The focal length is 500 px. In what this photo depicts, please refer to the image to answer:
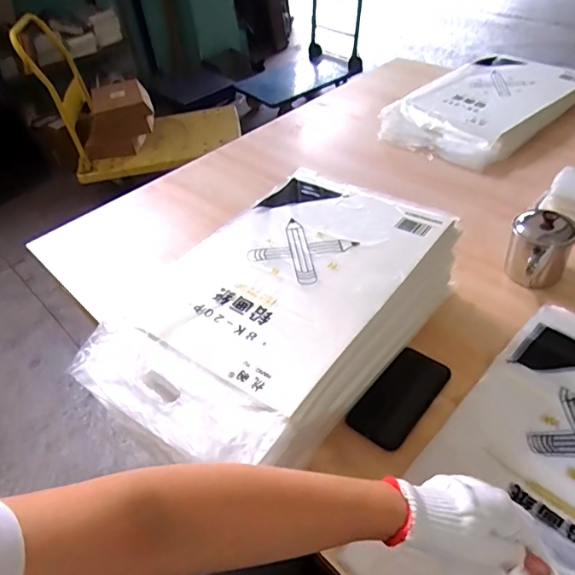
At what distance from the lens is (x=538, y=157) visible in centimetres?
106.8

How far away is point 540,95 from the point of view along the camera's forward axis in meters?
1.185

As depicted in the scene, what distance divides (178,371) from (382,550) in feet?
0.935

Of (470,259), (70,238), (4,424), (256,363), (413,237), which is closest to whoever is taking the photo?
(256,363)

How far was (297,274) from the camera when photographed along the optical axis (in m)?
0.641

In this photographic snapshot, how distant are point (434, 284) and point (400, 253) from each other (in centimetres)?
10.1

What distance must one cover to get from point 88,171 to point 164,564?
8.583ft

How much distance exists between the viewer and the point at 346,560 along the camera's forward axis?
1.708 ft

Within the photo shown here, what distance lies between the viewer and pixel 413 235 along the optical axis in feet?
2.253

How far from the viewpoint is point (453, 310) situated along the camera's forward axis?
31.32 inches

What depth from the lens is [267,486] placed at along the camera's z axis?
1.228 feet

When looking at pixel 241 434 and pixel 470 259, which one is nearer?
pixel 241 434

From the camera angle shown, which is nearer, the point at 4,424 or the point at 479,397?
the point at 479,397

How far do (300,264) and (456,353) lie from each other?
26.8cm

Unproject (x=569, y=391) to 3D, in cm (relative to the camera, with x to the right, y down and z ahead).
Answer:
(35.8, 13.2, 63.8)

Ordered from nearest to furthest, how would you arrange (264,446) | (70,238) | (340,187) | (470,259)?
(264,446) → (340,187) → (470,259) → (70,238)

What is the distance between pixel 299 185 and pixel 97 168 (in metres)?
2.165

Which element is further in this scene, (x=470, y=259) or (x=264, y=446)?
(x=470, y=259)

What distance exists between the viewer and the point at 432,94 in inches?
49.17

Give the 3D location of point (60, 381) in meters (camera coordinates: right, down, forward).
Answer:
(-0.846, 0.351, 1.869)

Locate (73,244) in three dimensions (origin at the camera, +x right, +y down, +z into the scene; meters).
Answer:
(-0.449, -0.091, 1.056)

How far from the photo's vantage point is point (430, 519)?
39.8 cm

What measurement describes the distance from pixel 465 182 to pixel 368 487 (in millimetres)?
824
